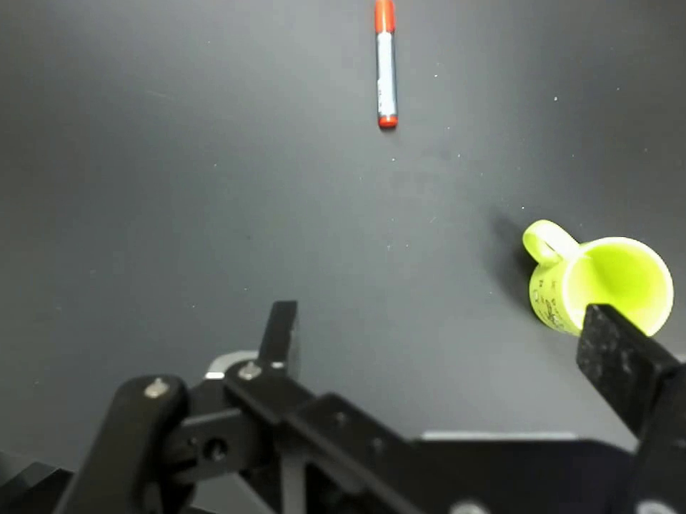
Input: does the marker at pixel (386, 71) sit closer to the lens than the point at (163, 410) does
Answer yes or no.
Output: no
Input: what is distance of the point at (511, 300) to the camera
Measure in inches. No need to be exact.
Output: 20
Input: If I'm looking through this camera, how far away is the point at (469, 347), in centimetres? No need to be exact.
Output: 52
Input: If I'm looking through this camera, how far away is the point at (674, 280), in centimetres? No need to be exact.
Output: 51
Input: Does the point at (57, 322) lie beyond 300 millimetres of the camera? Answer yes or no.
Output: yes
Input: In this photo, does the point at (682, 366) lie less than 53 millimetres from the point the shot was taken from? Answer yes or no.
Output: no
